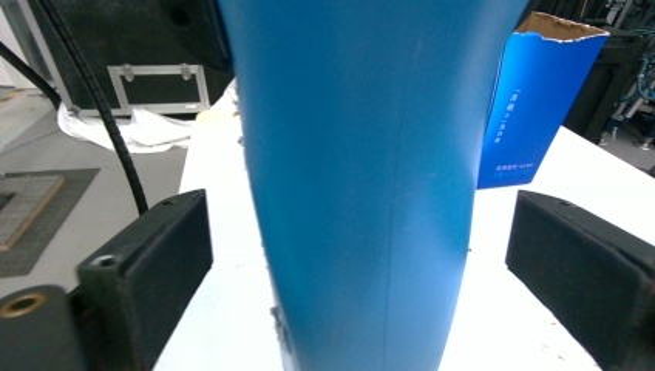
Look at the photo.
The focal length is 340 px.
How far is the spot at (539,203) from me, looking through this camera? [centimeters] Leave out the unit.
8.2
Any idea how far the spot at (569,132) is from the spot at (189,280)? [centimeters] Leave out the unit.
59.1
Please tell me the depth of the spot at (573,27) as seen from the camera. [centimeters] Leave out the unit.
32.7
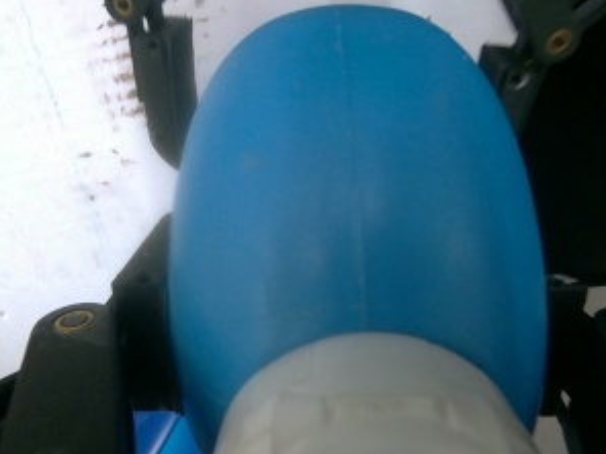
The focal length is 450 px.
How far is the spot at (336,170) from me, looking through this camera? [centimeters] Leave out the unit.
6.9
Any idea how far the spot at (545,13) is from the spot at (3,13)? [centimeters] Leave out the unit.
32.1
Please tell me the depth of the spot at (478,13) as seen from the camera. [centimeters] Leave out the unit.
25.7
